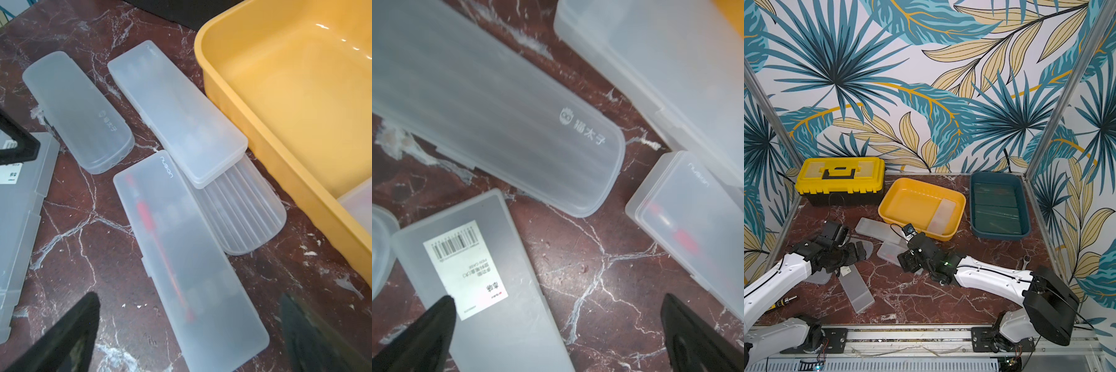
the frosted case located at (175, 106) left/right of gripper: left
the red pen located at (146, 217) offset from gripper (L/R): left: 4.4 cm
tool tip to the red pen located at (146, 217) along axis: 11.3 cm
